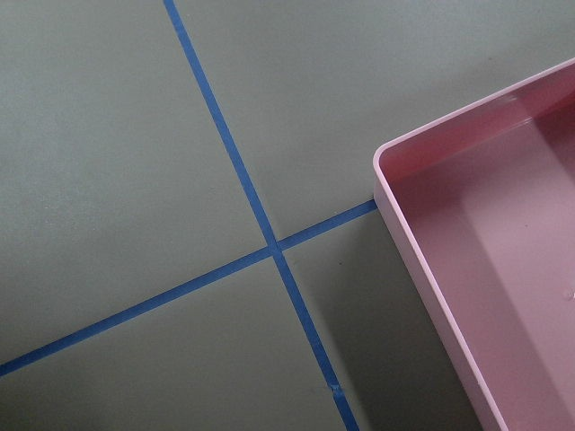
What's the camera depth reading for point (366, 104)?
Options: 823 mm | 578 mm | 406 mm
406 mm

Please report the distance between the lens and point (249, 260).
Options: 202 mm | 393 mm | 54 mm | 104 mm
393 mm

Give me the depth of point (55, 324).
Options: 243 mm | 401 mm
401 mm

Compute the depth of point (2, 326) in camera coordinates.
Options: 406 mm | 105 mm | 799 mm | 206 mm
406 mm

